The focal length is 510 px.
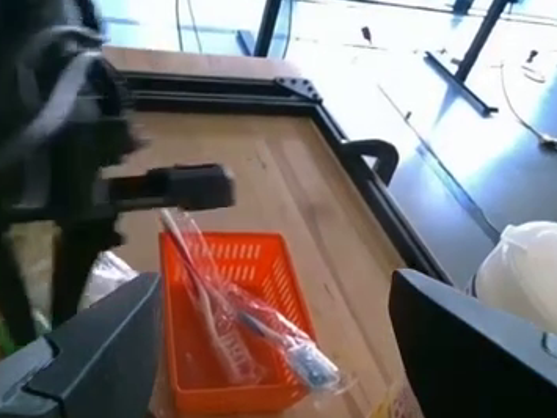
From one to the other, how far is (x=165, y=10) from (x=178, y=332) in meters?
2.953

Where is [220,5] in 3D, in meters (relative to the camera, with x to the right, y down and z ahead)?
(-0.385, -1.329, 3.263)

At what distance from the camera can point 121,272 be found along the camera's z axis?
16.85 inches

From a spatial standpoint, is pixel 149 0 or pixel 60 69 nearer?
pixel 60 69

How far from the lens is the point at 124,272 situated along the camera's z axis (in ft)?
1.410

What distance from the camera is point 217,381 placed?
1.286 feet

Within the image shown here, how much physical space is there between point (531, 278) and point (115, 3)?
3115 millimetres

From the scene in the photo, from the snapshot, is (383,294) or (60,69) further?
(383,294)

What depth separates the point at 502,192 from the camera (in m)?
2.438

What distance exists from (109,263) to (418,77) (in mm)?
3112

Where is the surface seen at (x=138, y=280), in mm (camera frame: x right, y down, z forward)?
(-27, 14, 96)

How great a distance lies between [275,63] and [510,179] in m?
2.049

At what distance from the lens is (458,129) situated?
284.2cm

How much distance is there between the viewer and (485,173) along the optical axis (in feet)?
8.304

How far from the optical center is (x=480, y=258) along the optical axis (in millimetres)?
2011

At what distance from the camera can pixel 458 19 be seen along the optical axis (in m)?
4.071

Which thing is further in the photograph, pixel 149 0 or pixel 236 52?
pixel 149 0
